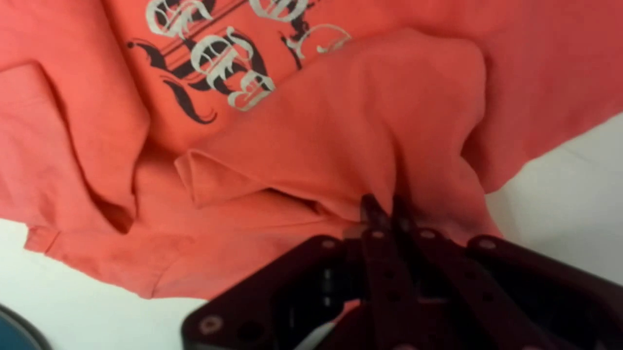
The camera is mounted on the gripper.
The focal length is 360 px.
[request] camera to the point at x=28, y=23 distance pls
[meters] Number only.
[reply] 0.171
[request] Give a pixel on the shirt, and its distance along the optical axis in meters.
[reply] x=331, y=131, 0.165 metres
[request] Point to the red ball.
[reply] not in the image
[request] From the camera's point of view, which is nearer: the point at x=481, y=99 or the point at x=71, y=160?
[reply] point at x=481, y=99
